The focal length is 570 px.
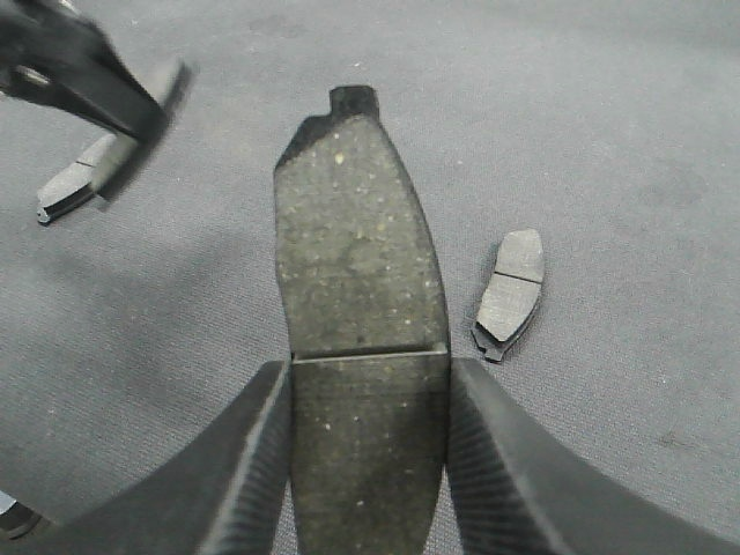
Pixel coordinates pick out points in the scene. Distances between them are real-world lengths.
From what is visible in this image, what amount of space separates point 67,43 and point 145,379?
0.667 feet

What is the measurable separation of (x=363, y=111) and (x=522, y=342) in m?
0.287

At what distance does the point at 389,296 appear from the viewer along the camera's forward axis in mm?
118

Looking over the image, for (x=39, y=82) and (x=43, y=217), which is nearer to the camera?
(x=39, y=82)

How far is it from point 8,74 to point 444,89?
0.386 metres

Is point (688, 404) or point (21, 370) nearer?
point (688, 404)

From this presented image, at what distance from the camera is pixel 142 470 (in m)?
0.331

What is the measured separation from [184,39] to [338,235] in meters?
0.607

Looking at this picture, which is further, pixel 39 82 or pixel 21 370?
pixel 21 370

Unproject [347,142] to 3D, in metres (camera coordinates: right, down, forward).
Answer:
(-0.005, -0.024, 0.117)

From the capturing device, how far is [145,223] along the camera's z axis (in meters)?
0.457

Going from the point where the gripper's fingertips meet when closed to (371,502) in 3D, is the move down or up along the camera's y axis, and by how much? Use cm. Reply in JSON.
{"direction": "down", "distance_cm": 1.9}

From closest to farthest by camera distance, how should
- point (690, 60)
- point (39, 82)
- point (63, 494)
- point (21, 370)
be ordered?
point (39, 82)
point (63, 494)
point (21, 370)
point (690, 60)

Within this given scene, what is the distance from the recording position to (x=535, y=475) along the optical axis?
0.074 metres

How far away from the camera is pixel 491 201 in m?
0.459

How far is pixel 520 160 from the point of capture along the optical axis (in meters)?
0.491

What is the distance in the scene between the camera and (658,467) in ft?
1.052

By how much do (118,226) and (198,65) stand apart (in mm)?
231

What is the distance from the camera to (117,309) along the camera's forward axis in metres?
0.405

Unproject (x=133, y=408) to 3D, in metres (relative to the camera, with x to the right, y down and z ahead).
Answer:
(-0.149, 0.094, 0.356)

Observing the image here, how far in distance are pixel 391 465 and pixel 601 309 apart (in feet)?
1.026

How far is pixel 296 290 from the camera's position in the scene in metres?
0.118

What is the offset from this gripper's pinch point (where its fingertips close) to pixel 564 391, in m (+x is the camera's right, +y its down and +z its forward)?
(0.118, 0.052, 0.231)

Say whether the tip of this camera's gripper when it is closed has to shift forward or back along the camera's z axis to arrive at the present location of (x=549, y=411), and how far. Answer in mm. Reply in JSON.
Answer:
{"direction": "forward", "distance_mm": 223}

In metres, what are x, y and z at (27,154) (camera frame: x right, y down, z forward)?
(-0.313, -0.093, 0.519)

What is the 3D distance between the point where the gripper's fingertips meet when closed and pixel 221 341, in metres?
0.284

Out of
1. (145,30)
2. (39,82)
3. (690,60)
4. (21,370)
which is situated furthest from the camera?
(145,30)
